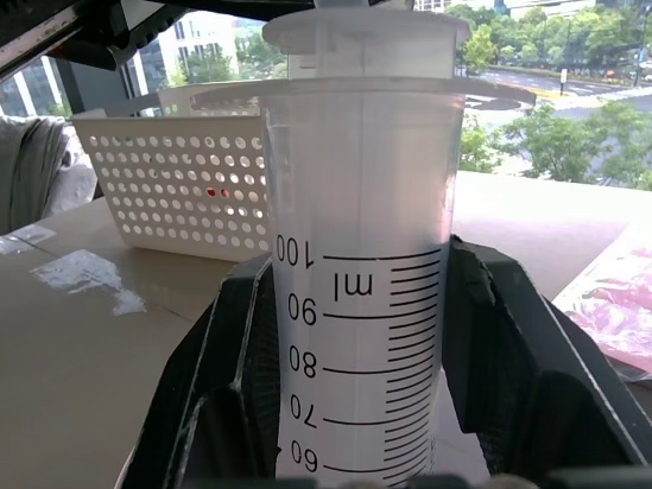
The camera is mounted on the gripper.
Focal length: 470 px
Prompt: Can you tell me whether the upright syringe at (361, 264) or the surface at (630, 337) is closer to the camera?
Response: The upright syringe at (361, 264)

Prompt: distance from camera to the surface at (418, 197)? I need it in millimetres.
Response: Approximately 79 mm

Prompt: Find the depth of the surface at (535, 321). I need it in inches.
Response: Approximately 2.6 in

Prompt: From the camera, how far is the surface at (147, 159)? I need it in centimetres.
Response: Approximately 37.5 cm

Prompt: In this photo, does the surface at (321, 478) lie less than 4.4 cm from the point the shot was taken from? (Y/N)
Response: N

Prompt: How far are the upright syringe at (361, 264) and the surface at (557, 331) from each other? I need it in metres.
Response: Approximately 0.030 m

